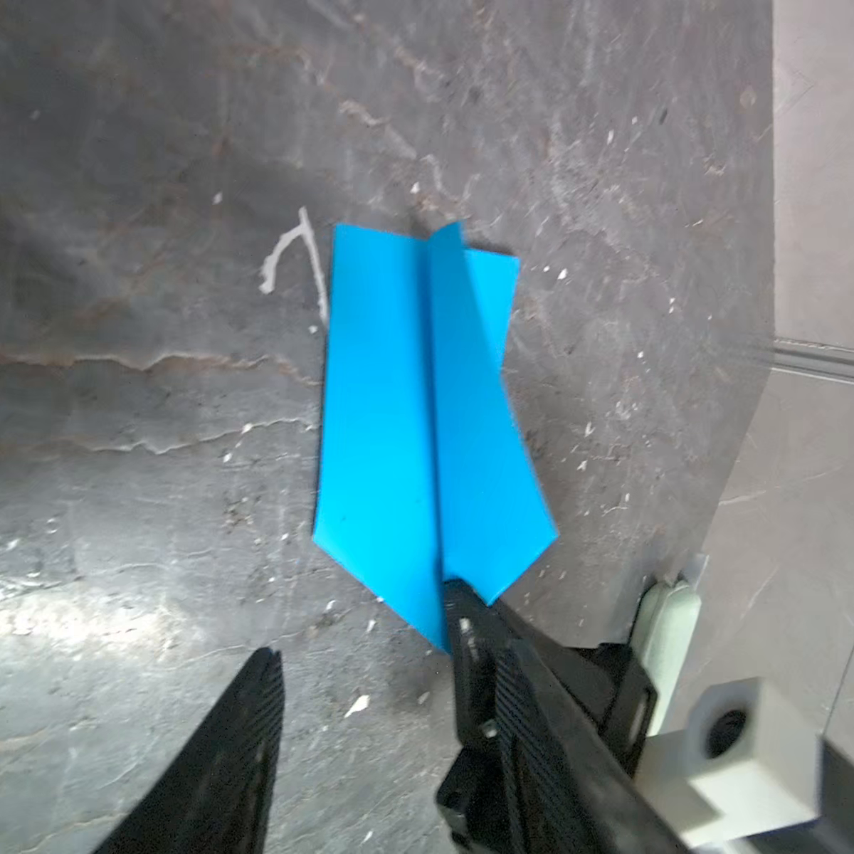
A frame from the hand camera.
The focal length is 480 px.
the blue paper at [390, 511] ahead of fingertips along the approach axis (millimeters):
95
lateral correction for the blue paper at [390, 511] (millimeters; count right as positive):
+2
